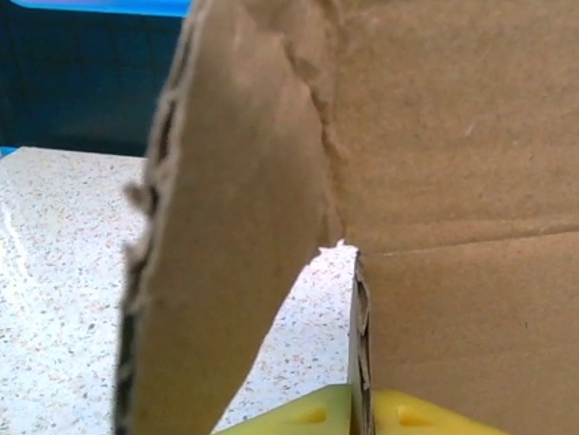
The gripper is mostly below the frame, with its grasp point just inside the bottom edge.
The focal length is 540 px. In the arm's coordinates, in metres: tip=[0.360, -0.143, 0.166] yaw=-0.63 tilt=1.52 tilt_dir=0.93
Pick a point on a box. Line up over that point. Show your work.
Box: pixel (526, 95)
Going straight down, the gripper lands: below the image
Gap right in the image: about 0.019 m
Gap up in the image: about 0.013 m
Image right, in the arm's axes = (cos(yaw), sin(yaw)) = (cos(-0.63), sin(-0.63)) = (0.808, -0.589)
Image up, in the arm's axes = (-sin(yaw), cos(yaw)) = (0.589, 0.808)
Move = gap right * image right + gap up * image up = 0.019 * (0.808, -0.589) + 0.013 * (0.589, 0.808) = (0.023, -0.001) m
New position = tip + move = (0.360, -0.143) + (0.023, -0.001) = (0.383, -0.144) m
Distance to move = sqrt(0.023^2 + (-0.001)^2) = 0.023 m
Lined up to begin with (within 0.02 m)? 0.023 >= 0.02, so no
